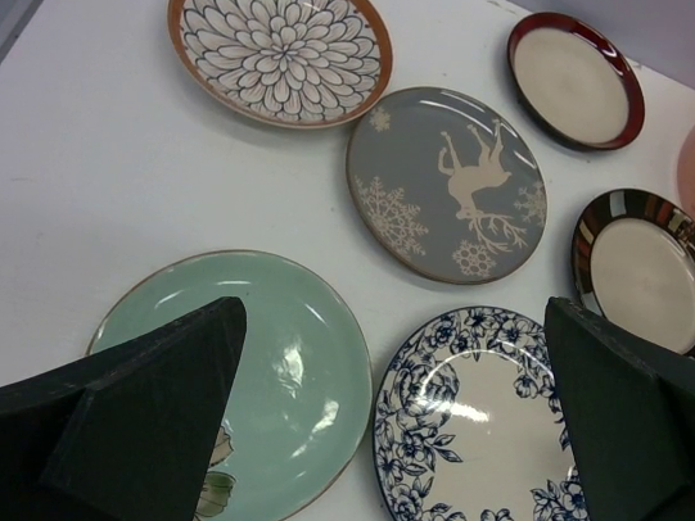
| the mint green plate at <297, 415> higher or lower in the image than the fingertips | lower |
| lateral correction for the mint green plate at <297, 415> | left |
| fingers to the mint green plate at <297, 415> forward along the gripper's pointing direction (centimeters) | 6 |
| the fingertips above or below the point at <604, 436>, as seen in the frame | above |
